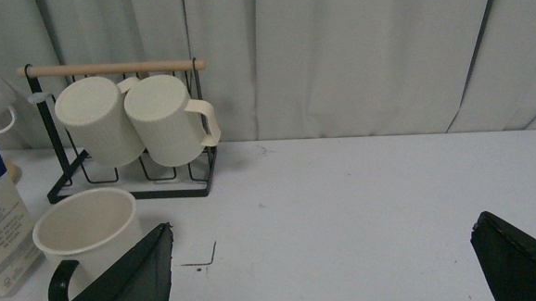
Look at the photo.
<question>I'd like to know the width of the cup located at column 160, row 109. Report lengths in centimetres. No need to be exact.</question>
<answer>9 cm</answer>
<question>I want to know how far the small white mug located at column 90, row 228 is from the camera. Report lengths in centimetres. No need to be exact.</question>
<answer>41 cm</answer>
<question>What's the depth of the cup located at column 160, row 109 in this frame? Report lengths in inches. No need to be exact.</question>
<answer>17 in</answer>
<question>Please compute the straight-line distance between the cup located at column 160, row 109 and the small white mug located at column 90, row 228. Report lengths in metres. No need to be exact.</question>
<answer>0.15 m</answer>
